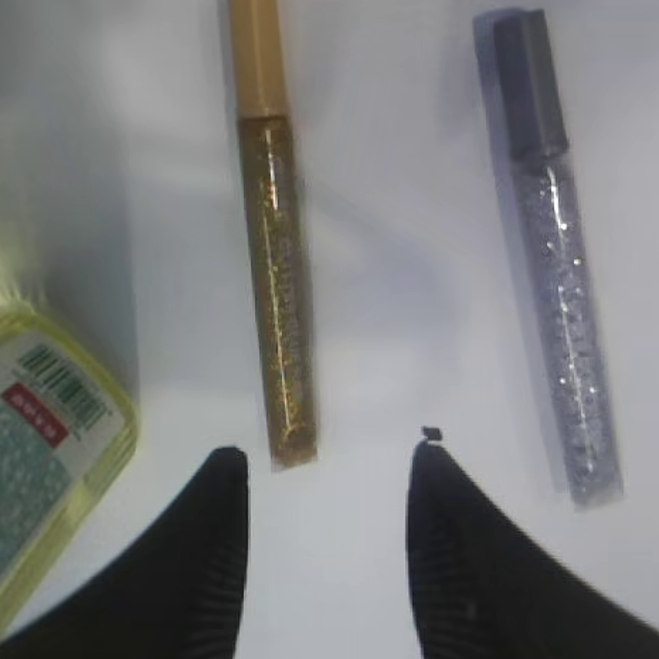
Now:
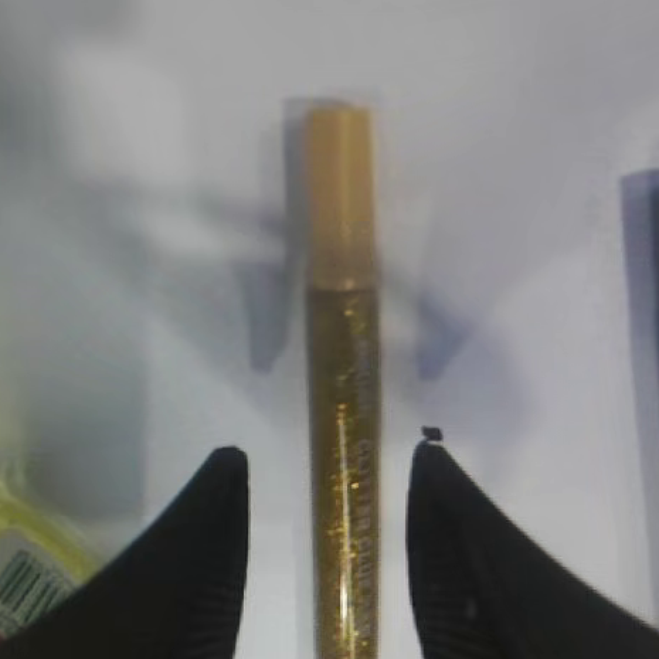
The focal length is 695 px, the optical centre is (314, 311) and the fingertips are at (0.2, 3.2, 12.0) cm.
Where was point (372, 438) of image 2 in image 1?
[293, 239]
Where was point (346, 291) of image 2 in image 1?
[265, 117]
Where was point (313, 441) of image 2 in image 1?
[250, 245]
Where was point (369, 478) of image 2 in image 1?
[291, 270]
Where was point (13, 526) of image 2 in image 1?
[37, 330]
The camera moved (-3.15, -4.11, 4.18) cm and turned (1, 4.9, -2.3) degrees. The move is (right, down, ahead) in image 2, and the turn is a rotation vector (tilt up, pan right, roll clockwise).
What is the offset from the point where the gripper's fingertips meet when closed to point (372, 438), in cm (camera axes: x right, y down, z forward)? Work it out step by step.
In image 1: (293, 239)
Lens distortion: small
Without the rotation = (293, 239) rotated by (-1, -4.9, 2.3) degrees = (236, 249)
Parallax in y = 249 − 438 = -189 px
Pixels from centre = 249 − 311 = -62 px
Depth = (focal length × move down − pixels from centre × move ahead) / parallax = (695 × (-4.11) − (-62) × 4.18) / (-189) = (-2856.45 − (-259.16)) / (-189) = -2597.29 / (-189) = 13.7 cm
Right of the camera = (x − centre x) × depth / focal length = (372 − 314) × 13.7 / 695 = 1.1 cm
Down from the camera = (y − centre y) × depth / focal length = (438 − 311) × 13.7 / 695 = 2.5 cm
Offset = (right, down, depth) − fingertips = (1.1, 2.5, 13.7) − (0.2, 3.2, 12.0) = (0.9, -0.7, 1.7) cm
Would the fingertips close on that exact spot? no
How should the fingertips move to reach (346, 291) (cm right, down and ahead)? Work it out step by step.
In image 1: (265, 117)
Lens distortion: small
Without the rotation = (265, 117) rotated by (-1, -4.9, 2.3) degrees = (213, 125)
Parallax in y = 125 − 291 = -166 px
Pixels from centre = 125 − 311 = -186 px
Depth = (focal length × move down − pixels from centre × move ahead) / parallax = (695 × (-4.11) − (-186) × 4.18) / (-166) = (-2856.45 − (-777.48)) / (-166) = -2078.97 / (-166) = 12.5 cm
Right of the camera = (x − centre x) × depth / focal length = (346 − 314) × 12.5 / 695 = 0.6 cm
Down from the camera = (y − centre y) × depth / focal length = (291 − 311) × 12.5 / 695 = -0.4 cm
Offset = (right, down, depth) − fingertips = (0.6, -0.4, 12.5) − (0.2, 3.2, 12.0) = (0.4, -3.6, 0.5) cm
Would the fingertips close on that exact spot? no
